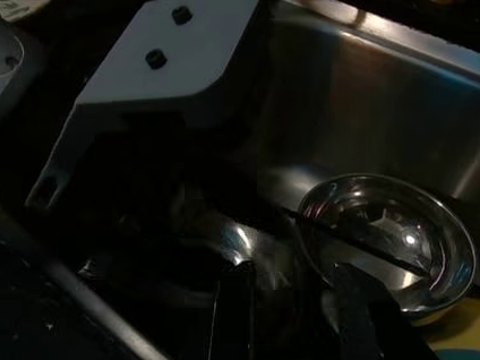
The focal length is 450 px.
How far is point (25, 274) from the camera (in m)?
0.16
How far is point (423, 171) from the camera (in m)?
0.47
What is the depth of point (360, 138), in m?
0.49
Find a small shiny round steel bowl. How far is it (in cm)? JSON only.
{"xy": [382, 211], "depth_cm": 45.5}
